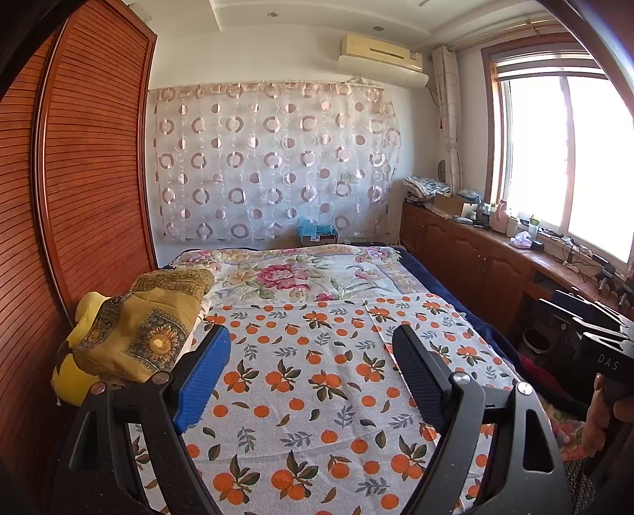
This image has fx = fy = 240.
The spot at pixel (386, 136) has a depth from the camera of 76 inches.
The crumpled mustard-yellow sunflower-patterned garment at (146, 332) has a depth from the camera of 11 inches.
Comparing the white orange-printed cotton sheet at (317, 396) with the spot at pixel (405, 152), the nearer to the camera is the white orange-printed cotton sheet at (317, 396).
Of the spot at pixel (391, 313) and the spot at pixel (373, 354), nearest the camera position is the spot at pixel (373, 354).
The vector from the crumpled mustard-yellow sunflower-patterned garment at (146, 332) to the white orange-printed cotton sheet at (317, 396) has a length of 10 inches.
